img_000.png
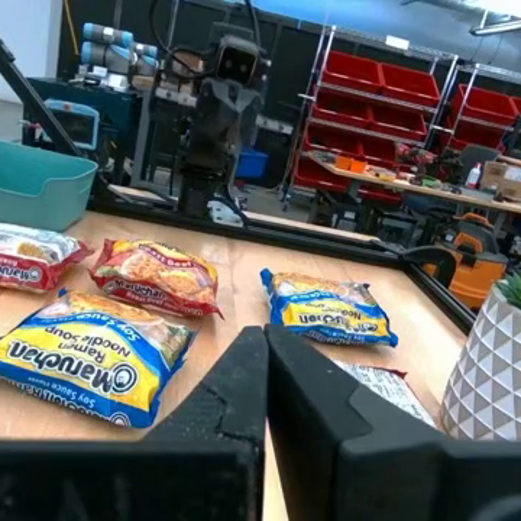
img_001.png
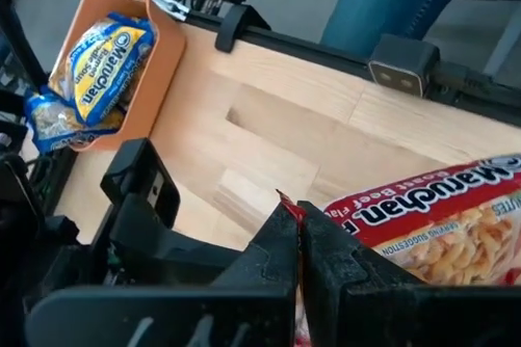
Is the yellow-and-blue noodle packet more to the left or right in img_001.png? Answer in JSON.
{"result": "left"}

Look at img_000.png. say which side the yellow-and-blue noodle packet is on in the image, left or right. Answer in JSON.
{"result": "left"}

